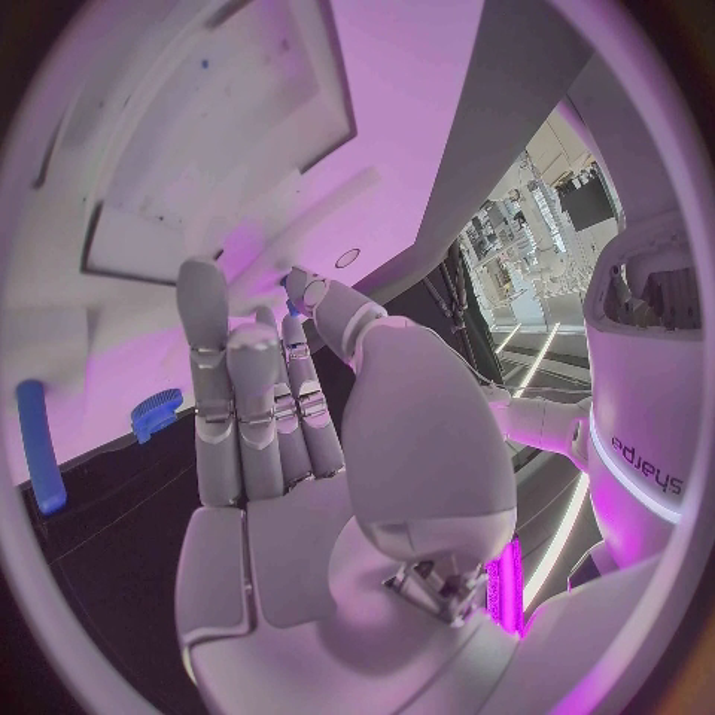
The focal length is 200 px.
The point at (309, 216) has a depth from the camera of 85 mm.
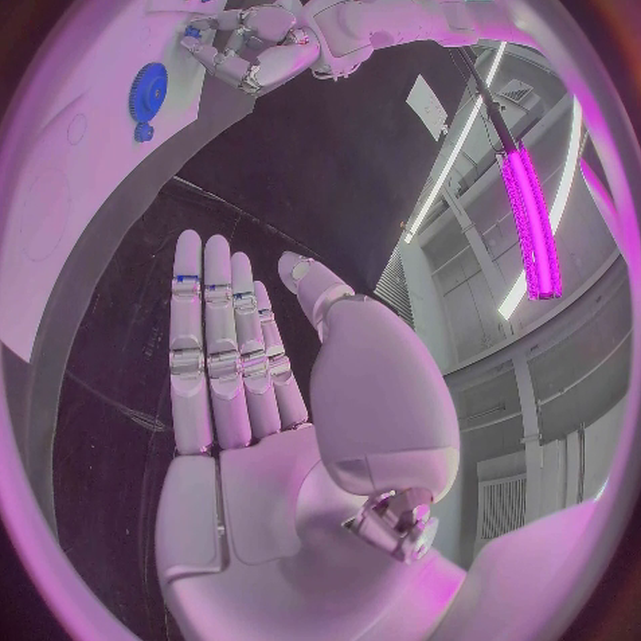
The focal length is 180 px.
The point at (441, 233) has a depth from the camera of 2680 mm.
